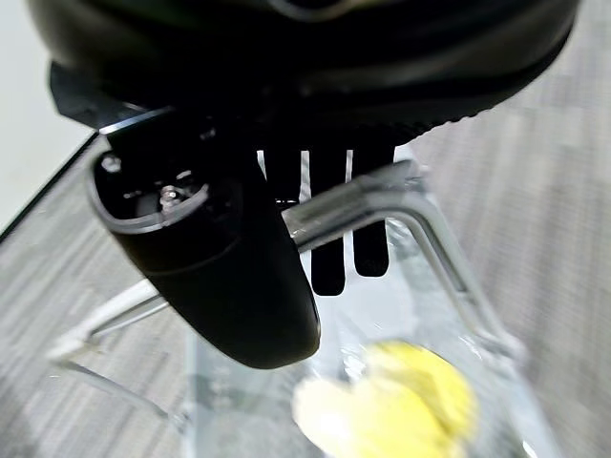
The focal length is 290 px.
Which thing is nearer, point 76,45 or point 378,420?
point 76,45

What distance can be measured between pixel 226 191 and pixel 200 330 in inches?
1.36

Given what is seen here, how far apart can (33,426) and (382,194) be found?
1361 millimetres

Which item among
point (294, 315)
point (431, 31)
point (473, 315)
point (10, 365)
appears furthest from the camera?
point (10, 365)

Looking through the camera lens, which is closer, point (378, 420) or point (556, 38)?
point (556, 38)

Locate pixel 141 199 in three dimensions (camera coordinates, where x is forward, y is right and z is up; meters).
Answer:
(0.057, -0.032, 0.008)

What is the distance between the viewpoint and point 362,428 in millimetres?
257

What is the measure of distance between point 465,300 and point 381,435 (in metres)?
0.176

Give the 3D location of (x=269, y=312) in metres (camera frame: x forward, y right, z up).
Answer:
(0.071, -0.009, -0.018)

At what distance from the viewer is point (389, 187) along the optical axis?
0.298 ft

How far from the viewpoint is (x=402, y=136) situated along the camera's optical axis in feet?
0.242

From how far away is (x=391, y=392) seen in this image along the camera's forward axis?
0.880ft

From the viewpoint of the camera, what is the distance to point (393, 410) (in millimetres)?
255

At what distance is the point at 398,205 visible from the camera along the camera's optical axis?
0.092 meters

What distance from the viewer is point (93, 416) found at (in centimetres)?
85.3

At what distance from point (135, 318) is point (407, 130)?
0.564ft

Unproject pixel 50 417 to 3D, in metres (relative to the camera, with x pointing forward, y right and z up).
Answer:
(0.905, -0.810, -0.572)

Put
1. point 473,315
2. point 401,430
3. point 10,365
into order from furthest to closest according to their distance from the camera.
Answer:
point 10,365, point 401,430, point 473,315

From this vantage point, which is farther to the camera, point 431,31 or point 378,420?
point 378,420

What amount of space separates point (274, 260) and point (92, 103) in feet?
0.147

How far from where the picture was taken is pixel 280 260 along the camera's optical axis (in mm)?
66

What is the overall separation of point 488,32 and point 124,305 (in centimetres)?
17.7

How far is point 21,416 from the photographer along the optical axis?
944mm
